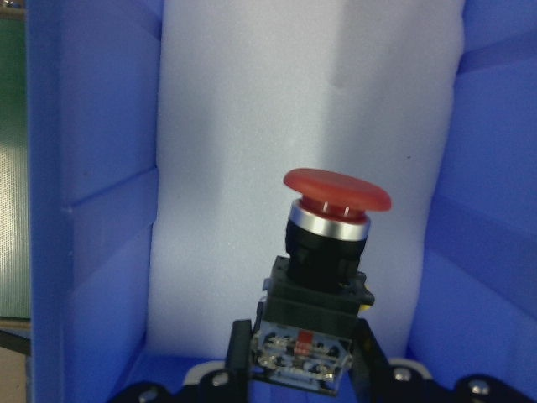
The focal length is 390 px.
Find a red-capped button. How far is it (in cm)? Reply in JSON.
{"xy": [332, 195], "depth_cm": 13.6}
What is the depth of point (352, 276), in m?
0.146
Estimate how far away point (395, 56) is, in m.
0.227
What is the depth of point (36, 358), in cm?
13.9
